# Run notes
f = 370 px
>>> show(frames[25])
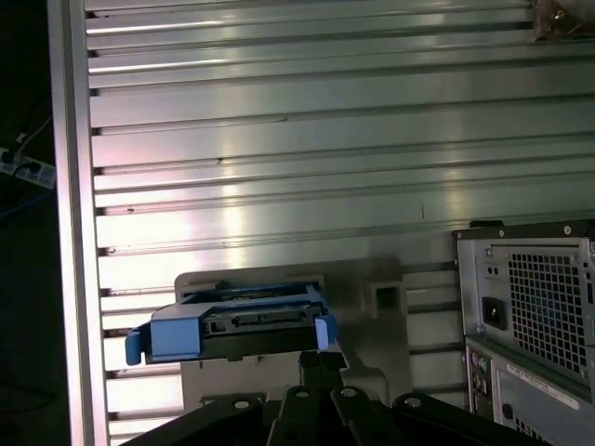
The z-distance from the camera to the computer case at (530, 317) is 27.5 cm.
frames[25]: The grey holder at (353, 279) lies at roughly 35.5 cm from the camera.
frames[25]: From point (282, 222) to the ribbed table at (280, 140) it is 8.1 cm.
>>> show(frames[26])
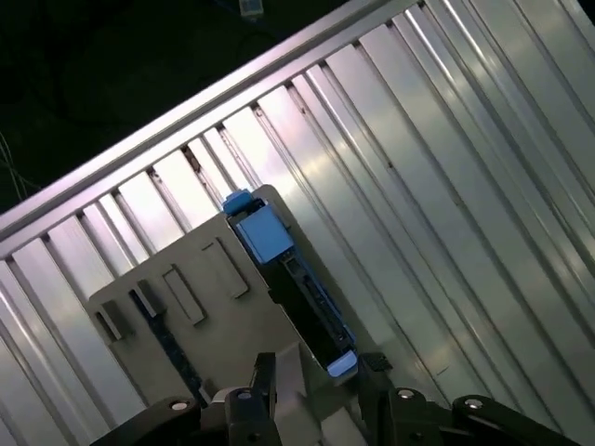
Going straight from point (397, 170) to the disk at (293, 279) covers 21.0 cm.
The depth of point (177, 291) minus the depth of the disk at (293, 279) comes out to 13.5 cm.
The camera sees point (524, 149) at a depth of 36.8 cm.
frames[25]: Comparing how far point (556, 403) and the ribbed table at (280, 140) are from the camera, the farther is the ribbed table at (280, 140).
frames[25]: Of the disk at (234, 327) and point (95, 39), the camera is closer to the disk at (234, 327).
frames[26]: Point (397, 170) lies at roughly 36.5 cm from the camera.
